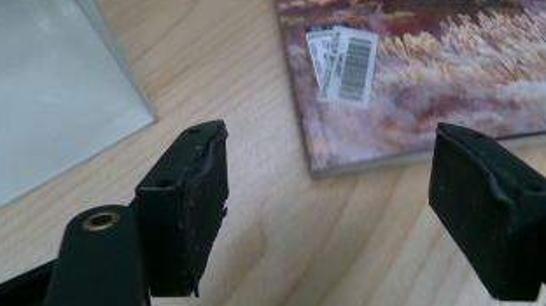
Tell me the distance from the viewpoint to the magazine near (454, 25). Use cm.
16.9
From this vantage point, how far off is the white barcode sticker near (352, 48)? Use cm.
15.7
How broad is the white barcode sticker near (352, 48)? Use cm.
2.0
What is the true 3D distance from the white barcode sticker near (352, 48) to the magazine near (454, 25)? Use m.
0.050
